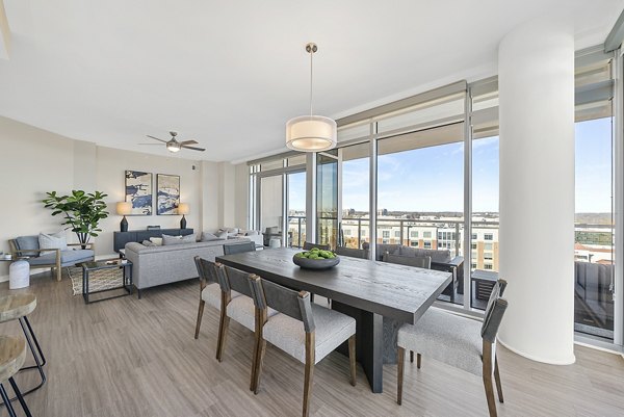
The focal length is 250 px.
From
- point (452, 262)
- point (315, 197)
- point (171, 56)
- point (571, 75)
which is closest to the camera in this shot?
point (571, 75)

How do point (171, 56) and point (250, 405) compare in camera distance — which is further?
point (171, 56)

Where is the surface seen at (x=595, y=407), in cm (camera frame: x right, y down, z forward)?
(185, 130, 162)

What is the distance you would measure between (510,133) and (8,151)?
754cm

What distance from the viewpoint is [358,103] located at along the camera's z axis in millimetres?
3738

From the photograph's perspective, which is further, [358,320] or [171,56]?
[171,56]

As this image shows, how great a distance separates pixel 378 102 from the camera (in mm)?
3674

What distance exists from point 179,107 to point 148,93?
52cm

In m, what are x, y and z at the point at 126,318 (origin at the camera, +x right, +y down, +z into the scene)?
(-2.16, 1.28, 2.89)

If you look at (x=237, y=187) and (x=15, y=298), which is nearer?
(x=15, y=298)

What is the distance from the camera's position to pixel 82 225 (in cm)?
528

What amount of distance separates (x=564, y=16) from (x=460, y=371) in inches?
120

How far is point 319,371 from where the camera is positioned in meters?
1.98

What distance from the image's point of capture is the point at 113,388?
179 cm

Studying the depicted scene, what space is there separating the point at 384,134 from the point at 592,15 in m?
2.17

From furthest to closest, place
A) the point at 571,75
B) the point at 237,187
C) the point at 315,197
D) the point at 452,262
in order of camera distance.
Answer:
the point at 237,187 → the point at 315,197 → the point at 452,262 → the point at 571,75

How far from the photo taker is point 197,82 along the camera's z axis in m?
3.14

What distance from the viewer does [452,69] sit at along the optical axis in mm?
2812

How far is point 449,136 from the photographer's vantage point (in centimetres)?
332

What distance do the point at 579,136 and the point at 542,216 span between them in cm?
107

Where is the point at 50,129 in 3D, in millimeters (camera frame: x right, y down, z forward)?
(-5212, -1575, 4949)

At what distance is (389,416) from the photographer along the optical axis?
155cm

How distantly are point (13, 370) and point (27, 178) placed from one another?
18.8 ft
